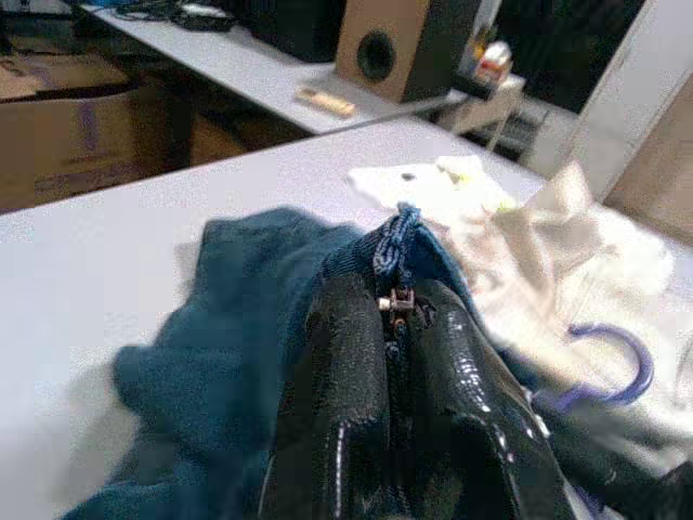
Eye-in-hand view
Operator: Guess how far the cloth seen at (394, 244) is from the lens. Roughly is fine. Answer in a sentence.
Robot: The camera sees the cloth seen at (394, 244) at a depth of 9 cm.
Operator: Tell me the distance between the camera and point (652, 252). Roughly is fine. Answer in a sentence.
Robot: In this image, the depth of point (652, 252) is roughly 59 cm.
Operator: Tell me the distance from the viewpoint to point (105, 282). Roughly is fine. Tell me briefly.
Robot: Along the camera's viewing axis, point (105, 282) is 39 cm out.
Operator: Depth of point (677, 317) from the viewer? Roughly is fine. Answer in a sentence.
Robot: The distance between the camera and point (677, 317) comes out to 47 cm.
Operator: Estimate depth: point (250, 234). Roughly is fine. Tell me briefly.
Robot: Looking through the camera, point (250, 234) is about 39 cm away.
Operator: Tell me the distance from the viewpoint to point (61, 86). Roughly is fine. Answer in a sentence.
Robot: From the viewpoint of this photo, point (61, 86) is 97 cm away.
